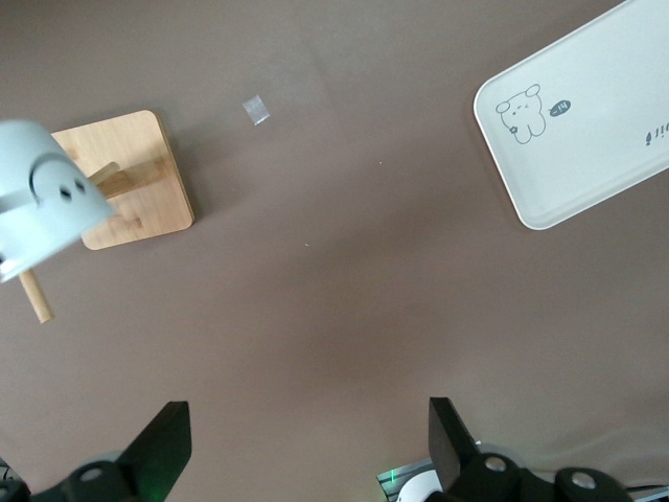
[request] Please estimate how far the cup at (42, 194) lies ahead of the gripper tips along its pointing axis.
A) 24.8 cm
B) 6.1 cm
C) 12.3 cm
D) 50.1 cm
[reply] C
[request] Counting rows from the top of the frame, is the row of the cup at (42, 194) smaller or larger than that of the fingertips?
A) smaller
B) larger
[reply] A
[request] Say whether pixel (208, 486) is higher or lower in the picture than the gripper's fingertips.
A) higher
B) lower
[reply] B
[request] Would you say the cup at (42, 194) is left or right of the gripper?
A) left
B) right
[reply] A
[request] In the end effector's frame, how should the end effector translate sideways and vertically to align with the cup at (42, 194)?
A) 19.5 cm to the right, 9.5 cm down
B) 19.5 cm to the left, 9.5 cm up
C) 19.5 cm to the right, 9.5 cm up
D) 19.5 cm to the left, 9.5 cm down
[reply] B
